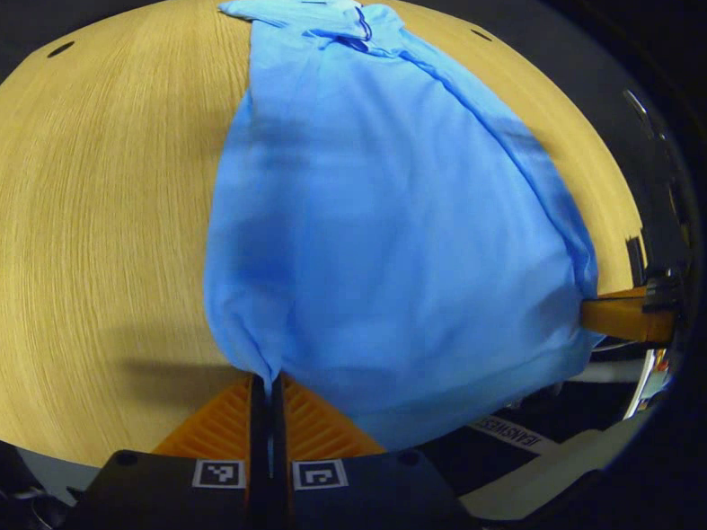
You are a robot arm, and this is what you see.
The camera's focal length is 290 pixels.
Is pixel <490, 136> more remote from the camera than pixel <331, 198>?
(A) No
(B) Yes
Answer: B
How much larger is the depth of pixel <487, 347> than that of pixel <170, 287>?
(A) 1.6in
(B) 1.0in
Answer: A
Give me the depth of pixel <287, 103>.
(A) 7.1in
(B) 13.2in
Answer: A
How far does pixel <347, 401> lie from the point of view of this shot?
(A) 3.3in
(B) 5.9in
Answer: B
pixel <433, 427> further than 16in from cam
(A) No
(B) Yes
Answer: A
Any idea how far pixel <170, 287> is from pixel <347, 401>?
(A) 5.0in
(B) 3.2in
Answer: A
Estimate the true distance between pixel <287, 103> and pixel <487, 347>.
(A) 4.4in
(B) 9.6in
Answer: B
